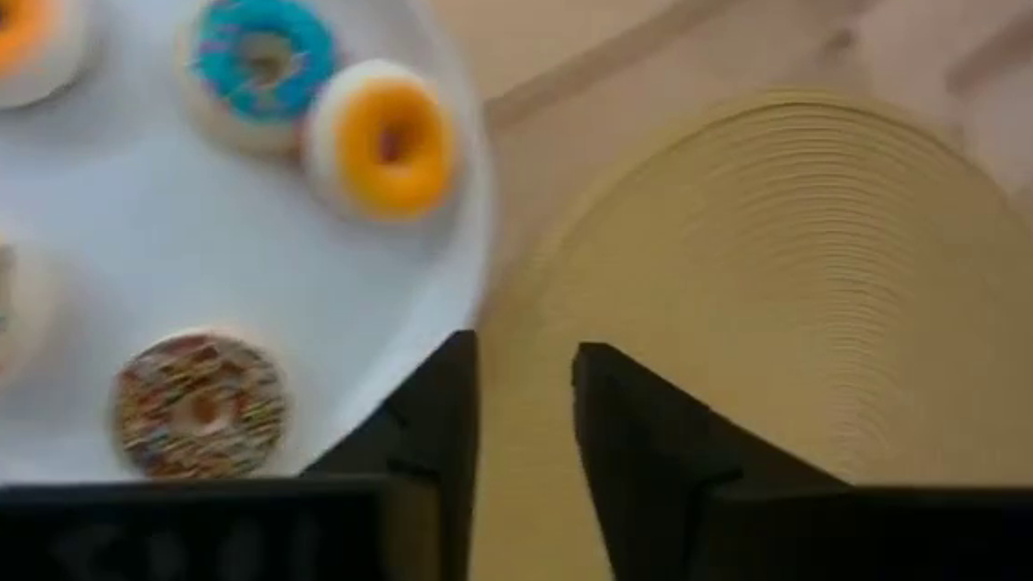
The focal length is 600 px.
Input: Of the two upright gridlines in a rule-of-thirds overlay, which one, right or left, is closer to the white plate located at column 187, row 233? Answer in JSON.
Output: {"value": "left"}
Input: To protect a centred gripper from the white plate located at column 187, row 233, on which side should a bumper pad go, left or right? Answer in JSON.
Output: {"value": "left"}
